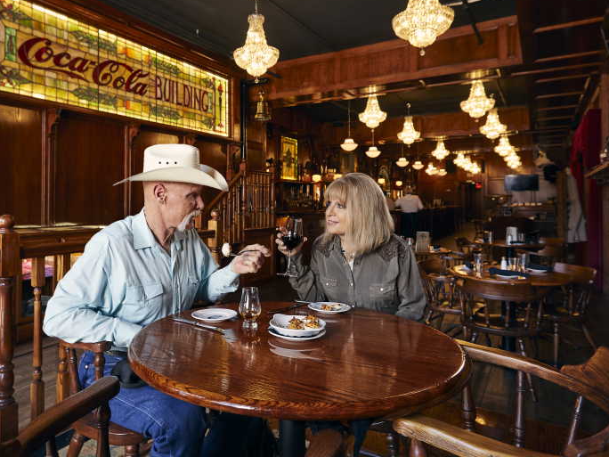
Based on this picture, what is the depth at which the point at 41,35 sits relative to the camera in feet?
14.7

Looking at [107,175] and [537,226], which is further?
[537,226]

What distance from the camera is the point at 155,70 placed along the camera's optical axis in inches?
233

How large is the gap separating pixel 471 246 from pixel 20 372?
762 centimetres

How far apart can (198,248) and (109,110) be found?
4.08 metres

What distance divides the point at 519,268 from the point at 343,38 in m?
4.07

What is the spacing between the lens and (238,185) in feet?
21.9

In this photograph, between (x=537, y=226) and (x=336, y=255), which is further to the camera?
(x=537, y=226)

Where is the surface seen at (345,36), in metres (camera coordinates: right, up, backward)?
(0.58, 2.76, -6.14)

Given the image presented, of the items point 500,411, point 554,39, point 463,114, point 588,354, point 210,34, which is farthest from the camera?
point 463,114

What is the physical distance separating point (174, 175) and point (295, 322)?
90 cm

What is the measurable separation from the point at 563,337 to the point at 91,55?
6255 millimetres

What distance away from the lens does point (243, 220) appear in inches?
267

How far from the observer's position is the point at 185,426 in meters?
1.45

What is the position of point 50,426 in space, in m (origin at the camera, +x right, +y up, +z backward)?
(-0.58, -0.45, -0.91)

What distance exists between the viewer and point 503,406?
121 inches

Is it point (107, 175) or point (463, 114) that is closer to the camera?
point (107, 175)

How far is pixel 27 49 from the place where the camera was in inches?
171

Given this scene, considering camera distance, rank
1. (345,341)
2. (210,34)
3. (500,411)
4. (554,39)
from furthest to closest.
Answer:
(210,34) → (554,39) → (500,411) → (345,341)

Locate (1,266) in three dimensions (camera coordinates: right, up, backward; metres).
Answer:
(-1.44, -0.18, -1.89)

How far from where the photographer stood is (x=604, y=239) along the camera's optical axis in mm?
7089

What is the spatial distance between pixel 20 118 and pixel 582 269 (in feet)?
18.8

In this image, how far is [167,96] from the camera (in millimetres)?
6162
